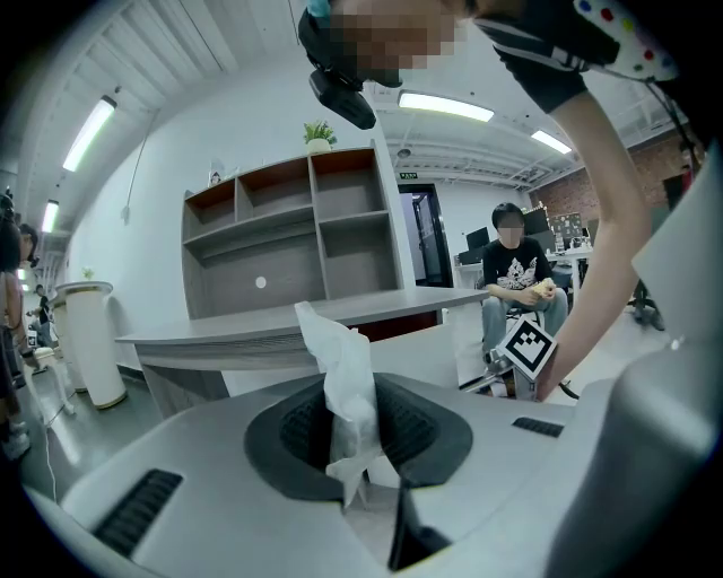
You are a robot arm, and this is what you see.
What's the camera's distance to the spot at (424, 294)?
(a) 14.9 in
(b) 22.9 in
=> a
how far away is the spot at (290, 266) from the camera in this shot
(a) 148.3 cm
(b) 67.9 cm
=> b
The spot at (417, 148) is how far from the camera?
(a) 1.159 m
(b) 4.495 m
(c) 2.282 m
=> c
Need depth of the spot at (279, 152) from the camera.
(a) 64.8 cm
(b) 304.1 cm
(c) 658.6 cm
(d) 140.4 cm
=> a
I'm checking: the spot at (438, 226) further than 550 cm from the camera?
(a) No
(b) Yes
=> a
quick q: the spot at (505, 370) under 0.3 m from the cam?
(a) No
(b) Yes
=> b
